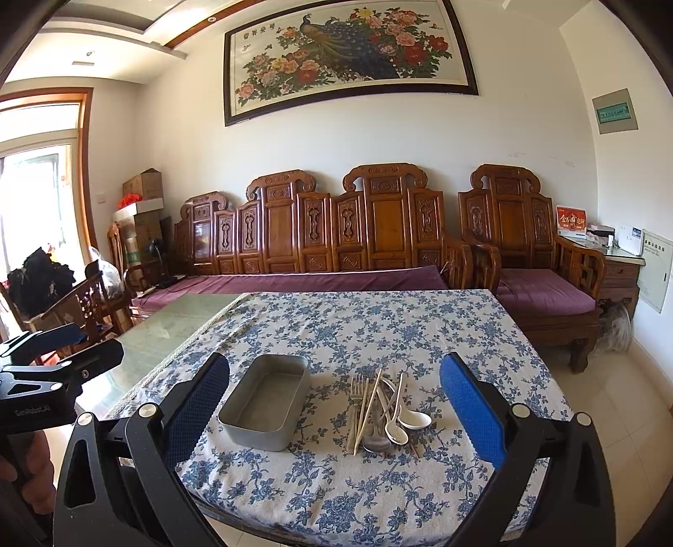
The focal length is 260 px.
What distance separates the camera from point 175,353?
2.118 ft

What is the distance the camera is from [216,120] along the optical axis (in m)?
1.60

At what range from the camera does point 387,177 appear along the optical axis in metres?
1.47

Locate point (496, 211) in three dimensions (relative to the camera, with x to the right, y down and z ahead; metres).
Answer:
(0.991, -0.447, 1.329)

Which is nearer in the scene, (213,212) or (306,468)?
(306,468)

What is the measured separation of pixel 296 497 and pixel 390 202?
151.4 centimetres

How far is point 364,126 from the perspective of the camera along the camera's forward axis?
1.43 meters

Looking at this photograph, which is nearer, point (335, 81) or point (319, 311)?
point (319, 311)

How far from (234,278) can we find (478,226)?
1.63 metres

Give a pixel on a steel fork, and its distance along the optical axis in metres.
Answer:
[358,387], 0.489 metres

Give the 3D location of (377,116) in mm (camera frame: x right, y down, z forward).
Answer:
(267, -1064, 1388)

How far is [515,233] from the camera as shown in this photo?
131.2 centimetres

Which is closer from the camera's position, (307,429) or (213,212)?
(307,429)

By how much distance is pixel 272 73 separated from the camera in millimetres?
1376

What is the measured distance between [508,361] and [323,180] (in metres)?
1.49

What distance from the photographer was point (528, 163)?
1.22m

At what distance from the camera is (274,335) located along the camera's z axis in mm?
720

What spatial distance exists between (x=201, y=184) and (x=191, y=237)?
44.9 cm
